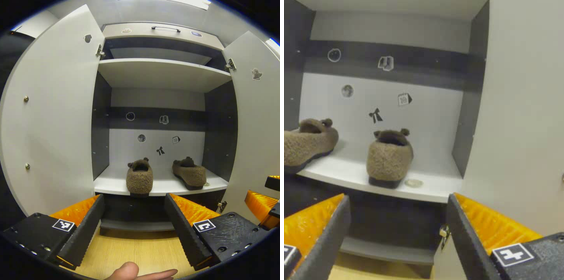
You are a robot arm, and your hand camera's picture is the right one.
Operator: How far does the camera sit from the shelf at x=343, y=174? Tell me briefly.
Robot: It's about 14.7 in away.
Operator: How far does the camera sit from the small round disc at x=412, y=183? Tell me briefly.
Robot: It's about 15.0 in away.
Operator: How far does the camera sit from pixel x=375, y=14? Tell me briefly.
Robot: It's about 21.1 in away.
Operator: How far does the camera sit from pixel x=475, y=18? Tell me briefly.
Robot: It's about 18.8 in away.
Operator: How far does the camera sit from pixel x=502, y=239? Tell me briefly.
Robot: It's about 3.7 in away.
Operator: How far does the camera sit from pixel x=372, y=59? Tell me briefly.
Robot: It's about 22.6 in away.
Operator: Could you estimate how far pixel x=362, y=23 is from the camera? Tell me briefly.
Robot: Approximately 21.4 in.
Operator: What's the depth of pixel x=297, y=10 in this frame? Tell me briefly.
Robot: Approximately 16.8 in.
